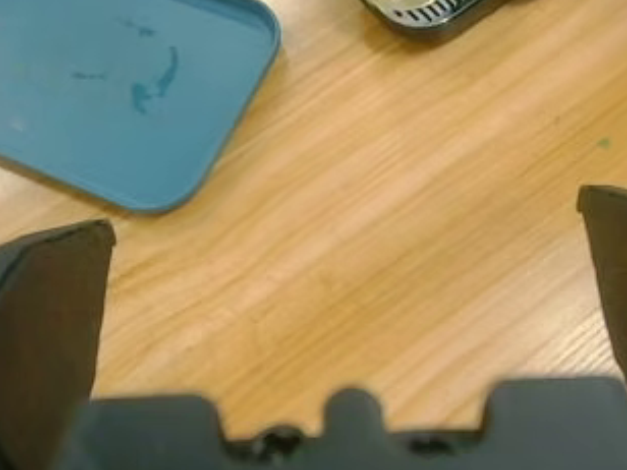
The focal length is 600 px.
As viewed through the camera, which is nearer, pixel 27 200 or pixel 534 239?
pixel 534 239

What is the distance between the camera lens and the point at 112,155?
396mm

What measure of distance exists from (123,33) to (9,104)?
0.295 feet

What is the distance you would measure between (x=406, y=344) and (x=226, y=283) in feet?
0.362

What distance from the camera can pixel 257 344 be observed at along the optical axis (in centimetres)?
34.0

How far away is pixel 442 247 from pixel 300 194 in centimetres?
9.3

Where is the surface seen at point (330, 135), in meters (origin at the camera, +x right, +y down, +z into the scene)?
(0.011, -0.063, 0.387)

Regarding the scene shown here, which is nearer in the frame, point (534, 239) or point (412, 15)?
point (534, 239)

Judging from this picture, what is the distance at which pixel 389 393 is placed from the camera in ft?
1.054

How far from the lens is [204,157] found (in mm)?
388

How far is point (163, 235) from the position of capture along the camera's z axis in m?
0.373

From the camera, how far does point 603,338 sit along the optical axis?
0.319 metres

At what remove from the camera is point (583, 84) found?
1.250 ft

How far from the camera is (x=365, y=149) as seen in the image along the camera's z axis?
381 mm

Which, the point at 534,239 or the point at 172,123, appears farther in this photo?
the point at 172,123

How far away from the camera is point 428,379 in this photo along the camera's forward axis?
0.322 metres

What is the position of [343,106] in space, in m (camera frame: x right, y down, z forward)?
(0.019, -0.083, 0.394)

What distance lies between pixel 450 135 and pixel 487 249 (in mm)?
79

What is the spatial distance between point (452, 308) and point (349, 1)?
0.229m

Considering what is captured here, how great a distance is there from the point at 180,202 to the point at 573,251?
23.4 centimetres

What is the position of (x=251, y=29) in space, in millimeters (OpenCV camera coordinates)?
(-42, -140, 423)
